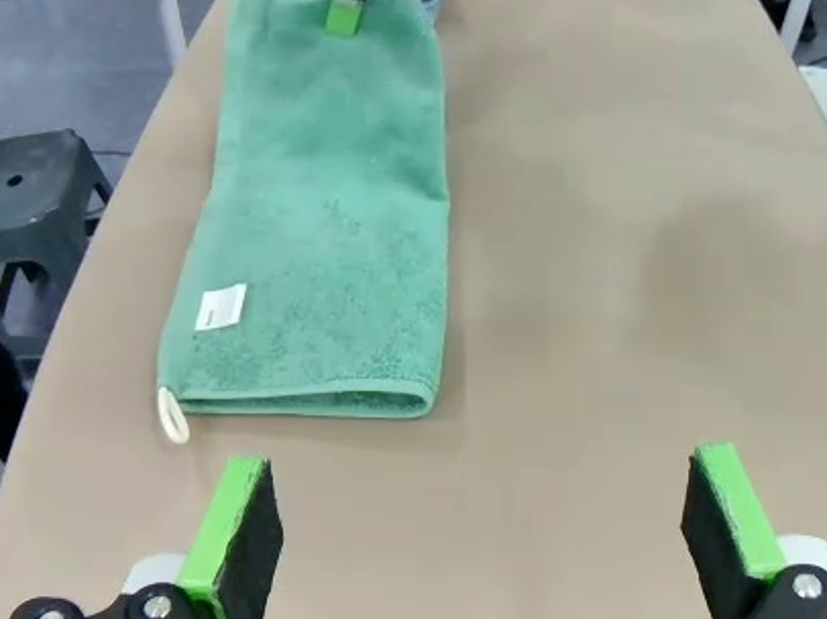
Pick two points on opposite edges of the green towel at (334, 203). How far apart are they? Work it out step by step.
Actual size ~ 17.1 cm
Endpoints: (206, 200), (446, 206)
Apparent size = sqrt((446 - 206)**2 + (206 - 200)**2) = 240 px
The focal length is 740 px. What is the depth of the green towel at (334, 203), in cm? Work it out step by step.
Distance from the camera = focal length * actual size / apparent size = 740 * 17.1 / 240 = 52.7 cm
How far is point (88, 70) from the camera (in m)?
2.17
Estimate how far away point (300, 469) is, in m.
0.39
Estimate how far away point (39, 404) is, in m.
0.40
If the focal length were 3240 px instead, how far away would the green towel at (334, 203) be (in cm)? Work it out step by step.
Distance from the camera = focal length * actual size / apparent size = 3240 * 17.1 / 240 = 230.9 cm
